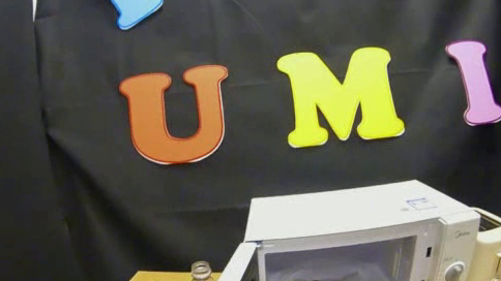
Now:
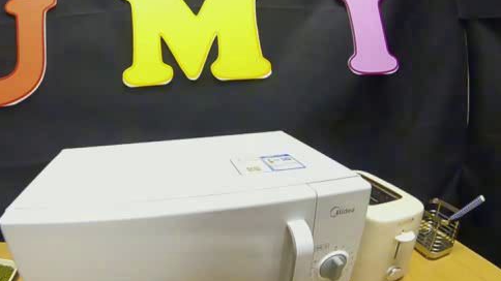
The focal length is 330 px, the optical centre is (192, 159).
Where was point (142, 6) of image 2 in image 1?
[298, 78]
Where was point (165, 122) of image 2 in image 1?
[323, 175]
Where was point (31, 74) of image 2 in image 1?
[212, 136]
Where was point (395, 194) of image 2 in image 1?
[499, 223]
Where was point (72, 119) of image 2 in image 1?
[246, 172]
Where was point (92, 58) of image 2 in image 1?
[262, 123]
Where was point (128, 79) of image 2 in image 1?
[293, 140]
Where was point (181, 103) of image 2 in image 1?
[335, 160]
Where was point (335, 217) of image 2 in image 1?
[457, 238]
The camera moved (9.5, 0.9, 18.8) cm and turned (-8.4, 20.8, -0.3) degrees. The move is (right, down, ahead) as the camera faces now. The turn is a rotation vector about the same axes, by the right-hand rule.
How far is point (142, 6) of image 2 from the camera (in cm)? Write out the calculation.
In image 1: (298, 78)
Lens distortion: too large to triangulate
Depth by eye: about 66.1 cm
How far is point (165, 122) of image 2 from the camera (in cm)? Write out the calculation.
In image 1: (323, 175)
Lens distortion: too large to triangulate
Depth by eye: about 72.3 cm
